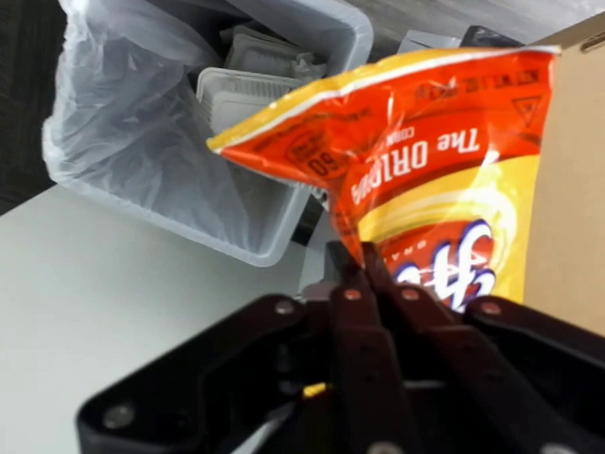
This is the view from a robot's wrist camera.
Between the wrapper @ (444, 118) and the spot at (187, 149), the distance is 27.4 inches.
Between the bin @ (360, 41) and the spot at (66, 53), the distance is 15.0 inches.
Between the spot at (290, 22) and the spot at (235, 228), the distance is 13.0 inches.
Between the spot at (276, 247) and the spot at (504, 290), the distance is 20.8 inches.
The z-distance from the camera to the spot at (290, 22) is 30.0 inches.
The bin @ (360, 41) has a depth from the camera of 23.3 inches.
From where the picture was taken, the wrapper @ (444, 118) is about 6.3 inches away.
